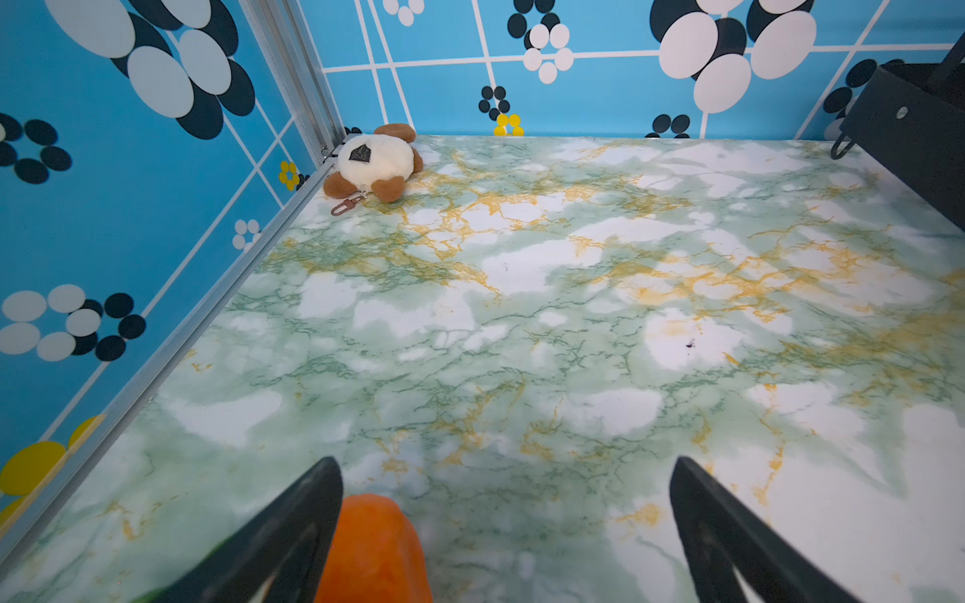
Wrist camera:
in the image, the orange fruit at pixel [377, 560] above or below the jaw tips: Below.
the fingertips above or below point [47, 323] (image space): Below.
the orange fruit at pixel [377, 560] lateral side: Left.
